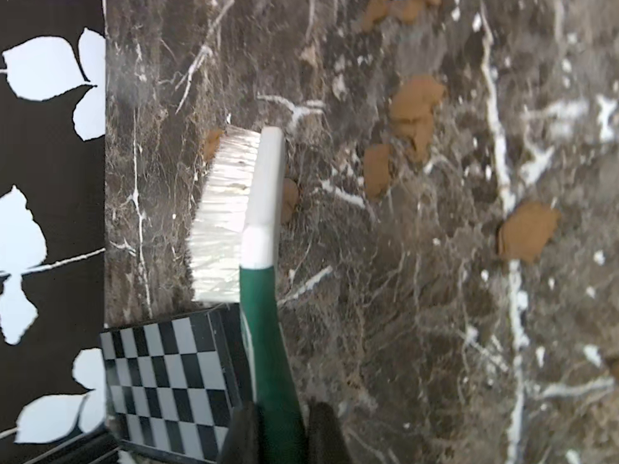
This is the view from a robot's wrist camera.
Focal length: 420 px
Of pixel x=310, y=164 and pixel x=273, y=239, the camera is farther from pixel x=310, y=164.
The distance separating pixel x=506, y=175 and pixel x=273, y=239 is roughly 0.159 metres.
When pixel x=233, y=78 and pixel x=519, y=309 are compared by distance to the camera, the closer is pixel x=519, y=309.
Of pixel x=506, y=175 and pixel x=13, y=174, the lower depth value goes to pixel x=506, y=175.
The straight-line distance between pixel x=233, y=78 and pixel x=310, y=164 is 0.109 metres.
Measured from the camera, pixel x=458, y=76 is 0.236 metres away.
